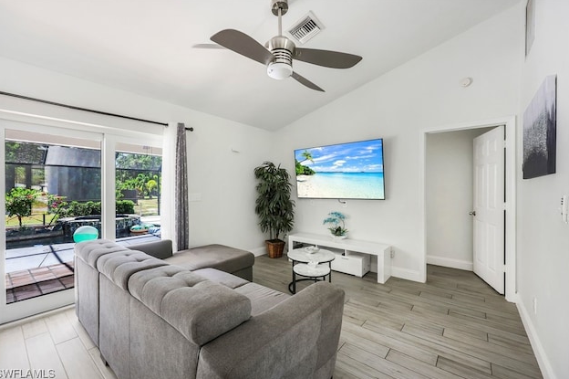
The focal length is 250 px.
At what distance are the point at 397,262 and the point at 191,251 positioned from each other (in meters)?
2.96

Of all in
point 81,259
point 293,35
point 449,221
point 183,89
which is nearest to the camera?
point 81,259

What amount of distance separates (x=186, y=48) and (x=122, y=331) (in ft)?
8.30

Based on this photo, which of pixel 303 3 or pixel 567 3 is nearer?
pixel 567 3

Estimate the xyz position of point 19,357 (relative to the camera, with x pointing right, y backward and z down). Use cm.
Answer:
(-207, -191, 131)

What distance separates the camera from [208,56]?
2.69 metres

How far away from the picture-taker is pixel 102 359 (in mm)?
1881

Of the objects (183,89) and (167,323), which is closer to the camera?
(167,323)

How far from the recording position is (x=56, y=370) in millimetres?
1786

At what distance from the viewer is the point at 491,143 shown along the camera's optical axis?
10.6 feet

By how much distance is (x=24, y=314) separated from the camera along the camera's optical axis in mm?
2411

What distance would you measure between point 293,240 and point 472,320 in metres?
2.61

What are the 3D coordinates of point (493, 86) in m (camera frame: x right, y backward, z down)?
(2.50, -2.94, -1.23)

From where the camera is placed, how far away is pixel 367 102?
12.8ft

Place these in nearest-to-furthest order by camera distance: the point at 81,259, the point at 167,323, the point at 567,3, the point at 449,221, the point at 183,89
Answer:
the point at 167,323 → the point at 567,3 → the point at 81,259 → the point at 183,89 → the point at 449,221

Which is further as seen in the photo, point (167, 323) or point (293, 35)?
point (293, 35)

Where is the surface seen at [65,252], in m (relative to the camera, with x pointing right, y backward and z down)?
(-2.48, -2.78, 0.71)

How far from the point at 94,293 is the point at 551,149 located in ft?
10.9

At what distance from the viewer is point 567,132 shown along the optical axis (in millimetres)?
1371

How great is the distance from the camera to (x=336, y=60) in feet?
6.46

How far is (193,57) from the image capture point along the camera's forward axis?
2679 millimetres

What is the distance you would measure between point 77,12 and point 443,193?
16.6ft

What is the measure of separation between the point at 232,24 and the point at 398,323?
331cm
